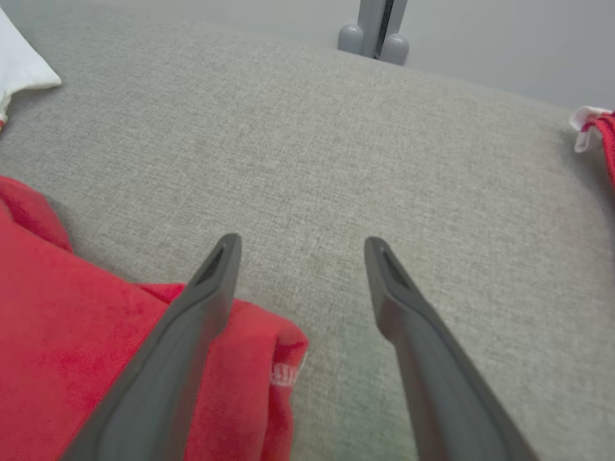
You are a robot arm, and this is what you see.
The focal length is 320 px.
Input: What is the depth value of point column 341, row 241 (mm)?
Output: The distance between the lens and point column 341, row 241 is 144 mm.
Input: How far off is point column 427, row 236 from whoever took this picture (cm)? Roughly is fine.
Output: Looking through the camera, point column 427, row 236 is about 15 cm away.
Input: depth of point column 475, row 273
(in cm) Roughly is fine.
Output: Along the camera's viewing axis, point column 475, row 273 is 14 cm out.
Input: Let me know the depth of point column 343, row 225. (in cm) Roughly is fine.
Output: Looking through the camera, point column 343, row 225 is about 15 cm away.
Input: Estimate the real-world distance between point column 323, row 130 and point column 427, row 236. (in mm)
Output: Measured point to point, point column 323, row 130 and point column 427, row 236 are 85 mm apart.
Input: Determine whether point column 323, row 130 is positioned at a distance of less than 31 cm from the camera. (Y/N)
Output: Y
